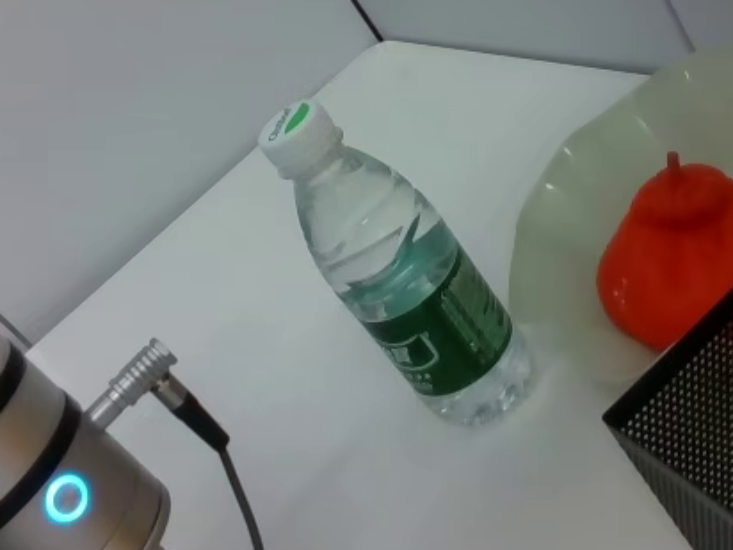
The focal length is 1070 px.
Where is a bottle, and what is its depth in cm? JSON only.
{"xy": [392, 258], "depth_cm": 47.1}
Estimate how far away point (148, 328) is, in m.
0.792
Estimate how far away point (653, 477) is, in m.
0.326
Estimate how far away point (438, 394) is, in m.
0.507
